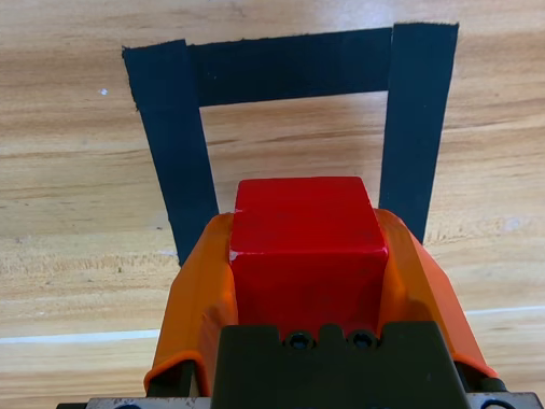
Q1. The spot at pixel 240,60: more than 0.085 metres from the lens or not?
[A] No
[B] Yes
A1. B

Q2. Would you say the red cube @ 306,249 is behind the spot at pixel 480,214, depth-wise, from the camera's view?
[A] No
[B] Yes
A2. A

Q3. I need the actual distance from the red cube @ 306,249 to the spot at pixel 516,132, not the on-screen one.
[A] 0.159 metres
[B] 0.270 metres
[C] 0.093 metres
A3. C

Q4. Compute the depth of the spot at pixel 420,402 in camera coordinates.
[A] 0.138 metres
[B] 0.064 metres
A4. B

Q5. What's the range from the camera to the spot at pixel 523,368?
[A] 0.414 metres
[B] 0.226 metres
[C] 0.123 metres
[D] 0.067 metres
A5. B

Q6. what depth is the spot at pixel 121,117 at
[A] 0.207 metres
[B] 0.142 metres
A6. B

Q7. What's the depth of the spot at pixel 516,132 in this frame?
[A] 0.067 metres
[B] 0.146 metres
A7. B

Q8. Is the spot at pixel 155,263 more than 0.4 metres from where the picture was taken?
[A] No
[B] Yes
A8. A

